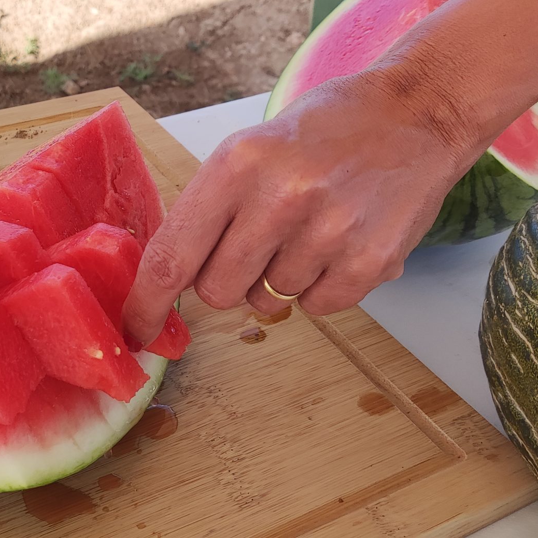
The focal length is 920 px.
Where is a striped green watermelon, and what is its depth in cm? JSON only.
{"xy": [371, 39], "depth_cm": 68.3}
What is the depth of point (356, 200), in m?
0.47
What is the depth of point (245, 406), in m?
0.58
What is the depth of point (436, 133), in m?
0.48
